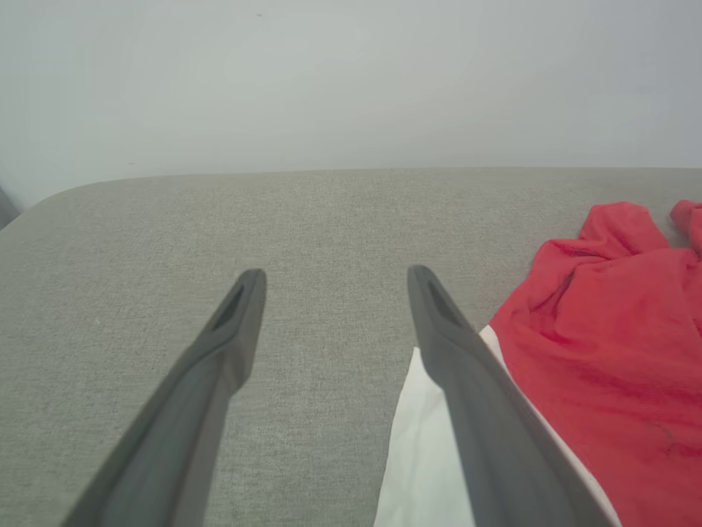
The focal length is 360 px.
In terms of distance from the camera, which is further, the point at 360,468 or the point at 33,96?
the point at 33,96

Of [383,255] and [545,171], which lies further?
[545,171]

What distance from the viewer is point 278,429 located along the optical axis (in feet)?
0.71

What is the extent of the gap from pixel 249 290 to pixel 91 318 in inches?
10.21

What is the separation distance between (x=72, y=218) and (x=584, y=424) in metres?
0.52

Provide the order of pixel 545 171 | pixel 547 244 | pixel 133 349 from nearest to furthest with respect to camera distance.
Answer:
pixel 133 349, pixel 547 244, pixel 545 171

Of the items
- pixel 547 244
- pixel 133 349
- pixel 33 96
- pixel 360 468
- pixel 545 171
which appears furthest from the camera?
pixel 33 96

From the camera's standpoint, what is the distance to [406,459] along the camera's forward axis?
0.678 feet

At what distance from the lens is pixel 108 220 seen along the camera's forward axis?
1.272 ft

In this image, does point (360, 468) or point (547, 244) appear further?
point (547, 244)

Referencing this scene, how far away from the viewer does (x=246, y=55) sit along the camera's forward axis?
0.54 meters

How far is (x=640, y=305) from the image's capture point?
255mm

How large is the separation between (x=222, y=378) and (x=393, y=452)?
169mm

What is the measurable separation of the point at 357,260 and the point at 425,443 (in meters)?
0.16

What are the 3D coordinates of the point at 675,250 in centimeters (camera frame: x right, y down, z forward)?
(25.9, -1.0, 27.5)

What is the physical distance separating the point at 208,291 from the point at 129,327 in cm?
6.1

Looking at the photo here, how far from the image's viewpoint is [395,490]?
197mm

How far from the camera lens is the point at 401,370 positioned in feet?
0.79

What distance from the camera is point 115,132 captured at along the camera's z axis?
0.61 meters

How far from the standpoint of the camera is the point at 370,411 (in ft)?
0.73

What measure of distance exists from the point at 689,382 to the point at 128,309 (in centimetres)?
39.6

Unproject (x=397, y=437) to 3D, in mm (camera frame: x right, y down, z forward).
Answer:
(27, 103, 214)

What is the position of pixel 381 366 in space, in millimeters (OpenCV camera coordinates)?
(20, 69, 243)
